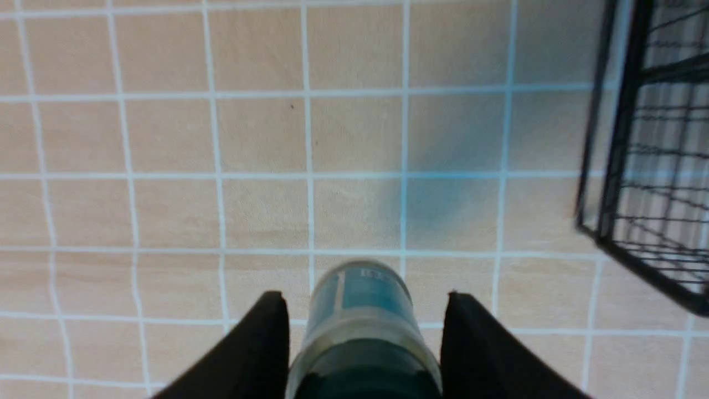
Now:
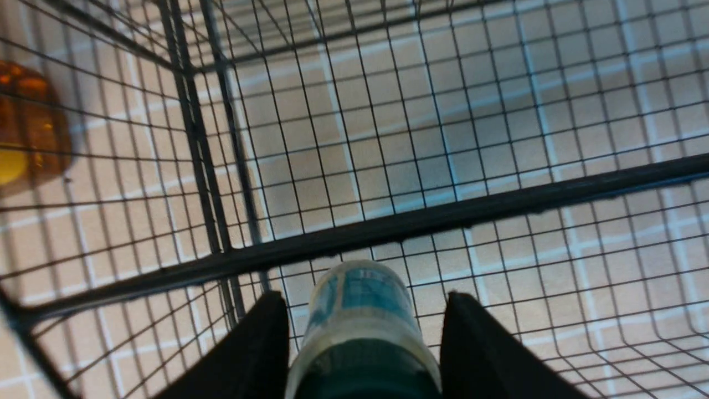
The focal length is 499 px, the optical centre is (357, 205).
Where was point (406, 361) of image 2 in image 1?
on the gripper
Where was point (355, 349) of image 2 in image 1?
on the gripper
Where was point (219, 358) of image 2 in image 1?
on the gripper
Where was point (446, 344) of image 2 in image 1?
on the gripper
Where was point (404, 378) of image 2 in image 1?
on the gripper
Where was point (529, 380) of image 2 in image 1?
on the gripper
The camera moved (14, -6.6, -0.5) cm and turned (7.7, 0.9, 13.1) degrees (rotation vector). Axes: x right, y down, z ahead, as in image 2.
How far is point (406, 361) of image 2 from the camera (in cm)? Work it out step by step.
Same point in image 1: it moves with the camera, so can't triangulate
Depth by eye ~ 9.3 cm
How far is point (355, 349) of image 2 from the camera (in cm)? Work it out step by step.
Same point in image 1: it moves with the camera, so can't triangulate
Depth by eye ~ 9.4 cm
